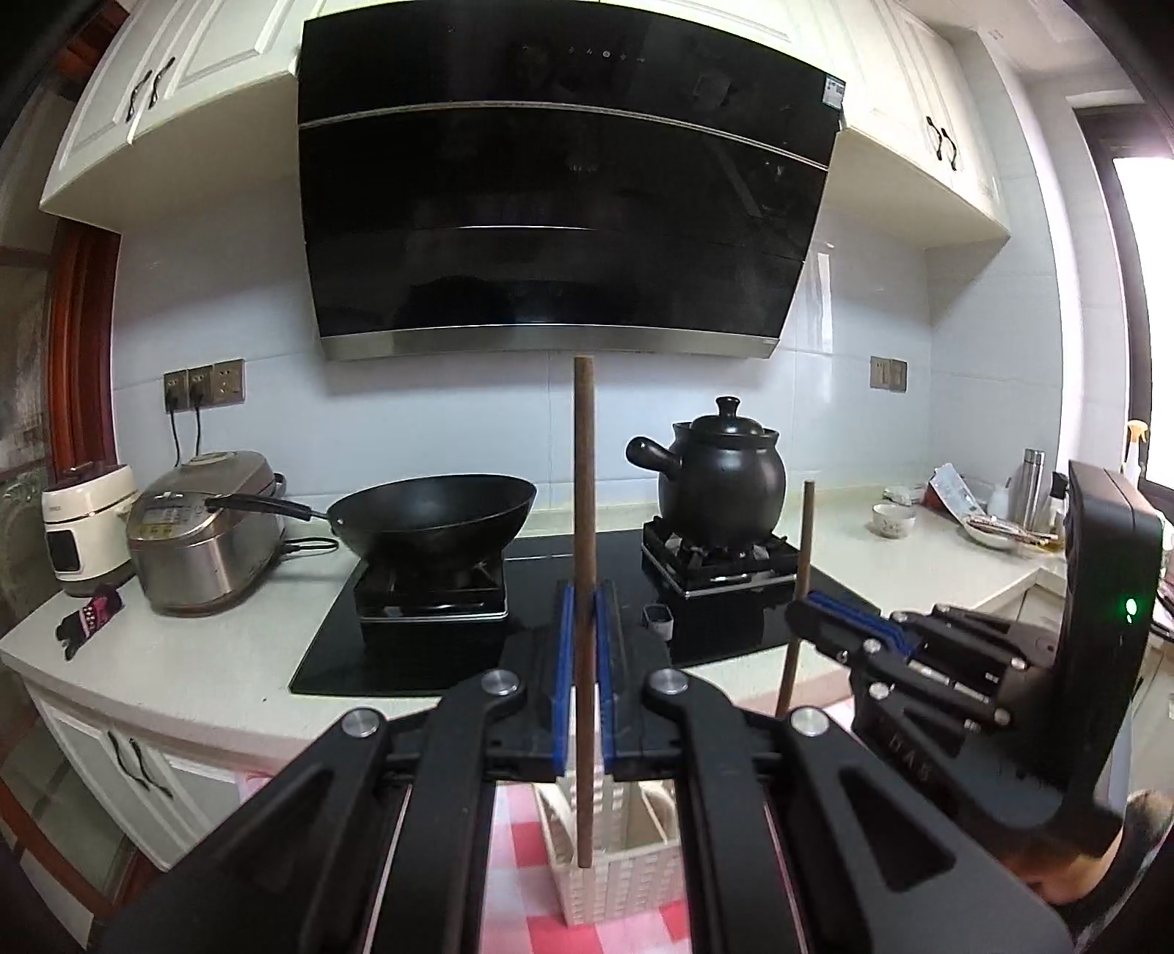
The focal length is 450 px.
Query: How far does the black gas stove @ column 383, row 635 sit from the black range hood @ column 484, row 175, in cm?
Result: about 66.8 centimetres
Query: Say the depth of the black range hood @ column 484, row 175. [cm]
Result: about 55.5 centimetres
